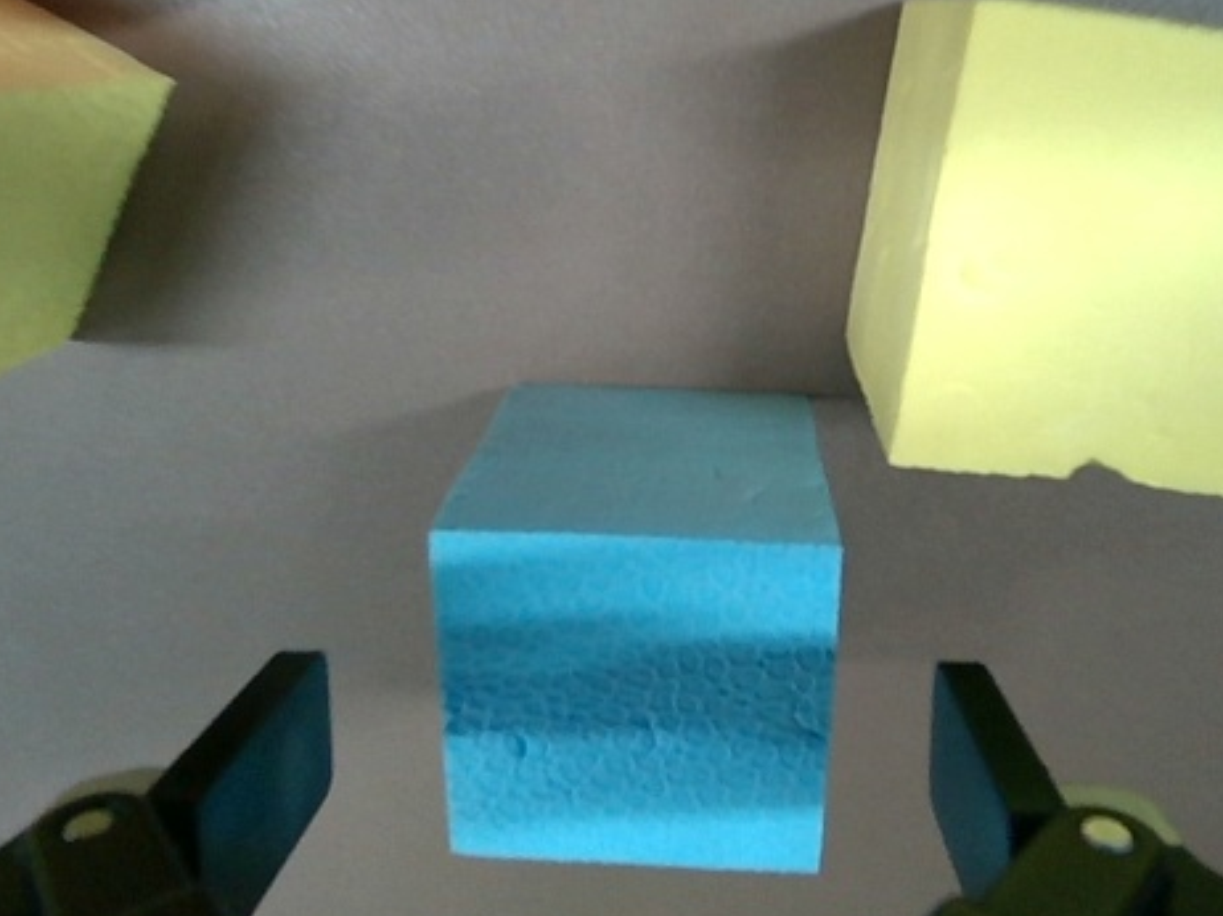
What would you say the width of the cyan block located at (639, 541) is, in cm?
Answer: I'd say 5.8 centimetres.
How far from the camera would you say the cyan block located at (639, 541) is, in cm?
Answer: About 14.4 centimetres from the camera.
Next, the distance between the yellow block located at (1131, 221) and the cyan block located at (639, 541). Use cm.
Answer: It comes to 7.8 centimetres.
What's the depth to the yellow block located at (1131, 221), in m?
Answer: 0.131 metres from the camera.
